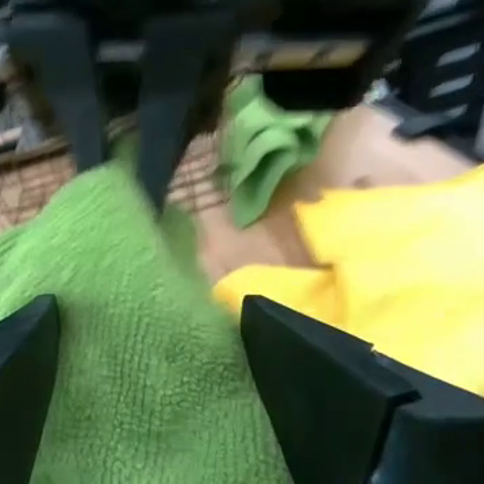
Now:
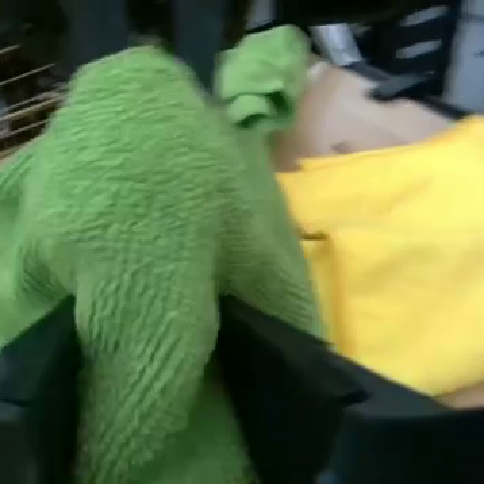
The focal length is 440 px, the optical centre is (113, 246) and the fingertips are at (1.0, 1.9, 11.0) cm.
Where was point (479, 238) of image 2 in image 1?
[476, 279]
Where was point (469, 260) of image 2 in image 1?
[468, 297]
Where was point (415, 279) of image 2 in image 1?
[416, 311]
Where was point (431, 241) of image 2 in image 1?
[431, 279]
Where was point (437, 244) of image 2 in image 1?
[437, 281]
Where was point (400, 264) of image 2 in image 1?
[402, 297]
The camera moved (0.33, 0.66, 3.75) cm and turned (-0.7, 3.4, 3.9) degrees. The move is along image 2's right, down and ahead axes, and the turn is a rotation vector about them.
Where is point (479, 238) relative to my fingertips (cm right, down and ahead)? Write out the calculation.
In image 1: (476, 279)
Lens distortion: small
With the camera's turn undone = (476, 279) rotated by (0.7, -3.4, -3.9) degrees = (435, 249)
Disparity in x = 435 - 479 = -44 px
Pixels from centre = 435 - 113 = 322 px
Depth = (focal length * move right - pixels from centre * move ahead) / disparity = (440 * 0.33 - 322 * 3.75) / (-44) = (145.2 - 1207.5) / (-44) = -1062.3 / (-44) = 24.1 cm
Right of the camera: about 20.4 cm
Down from the camera: about -0.4 cm
From the fingertips = (right, down, depth) - fingertips = (20.4, -0.4, 24.1) - (1.0, 1.9, 11.0) = (19.4, -2.3, 13.1) cm
If I closed now, would that point be between the fingertips? no
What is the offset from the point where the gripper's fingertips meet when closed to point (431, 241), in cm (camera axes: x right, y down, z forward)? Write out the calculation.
In image 1: (431, 279)
Lens distortion: small
With the camera's turn undone = (431, 279) rotated by (0.7, -3.4, -3.9) degrees = (394, 252)
Disparity in x = 394 - 431 = -37 px
Pixels from centre = 394 - 113 = 281 px
Depth = (focal length * move right - pixels from centre * move ahead) / disparity = (440 * 0.33 - 281 * 3.75) / (-37) = (145.2 - 1053.75) / (-37) = -908.55 / (-37) = 24.6 cm
Right of the camera: about 18.1 cm
Down from the camera: about -0.3 cm
From the fingertips = (right, down, depth) - fingertips = (18.1, -0.3, 24.6) - (1.0, 1.9, 11.0) = (17.1, -2.2, 13.6) cm
If I closed now, would that point be between the fingertips? no
